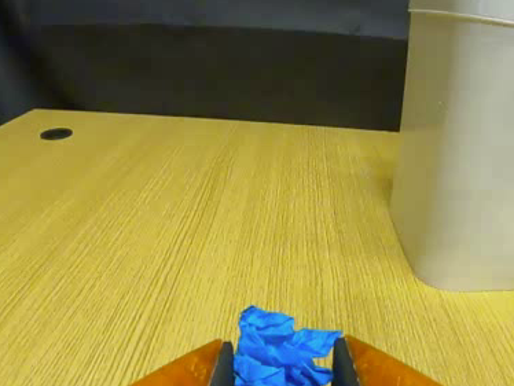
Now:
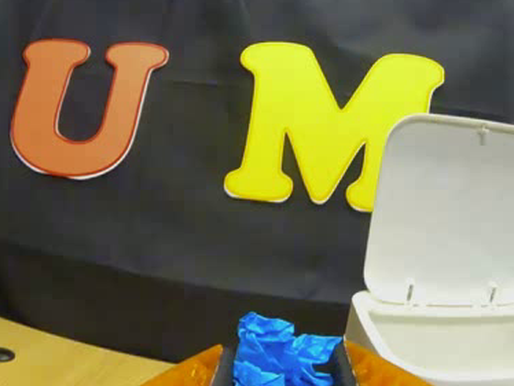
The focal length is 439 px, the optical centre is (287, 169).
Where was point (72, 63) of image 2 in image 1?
out of view
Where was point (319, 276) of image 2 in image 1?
[363, 13]
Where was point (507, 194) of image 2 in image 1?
out of view
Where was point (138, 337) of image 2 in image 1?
[189, 99]
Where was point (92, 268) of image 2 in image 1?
[144, 35]
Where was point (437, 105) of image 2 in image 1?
out of view
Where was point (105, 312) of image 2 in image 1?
[158, 77]
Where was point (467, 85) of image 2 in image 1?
out of view
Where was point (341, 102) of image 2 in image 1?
out of view
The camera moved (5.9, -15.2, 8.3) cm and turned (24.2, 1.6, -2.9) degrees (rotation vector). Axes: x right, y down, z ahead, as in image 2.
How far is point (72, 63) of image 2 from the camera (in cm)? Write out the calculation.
Match in image 1: out of view, so can't triangulate
Depth ≈ 70.3 cm
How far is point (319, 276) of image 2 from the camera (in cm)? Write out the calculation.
Match in image 1: (363, 13)
Lens distortion: too large to triangulate
Depth ≈ 66.6 cm
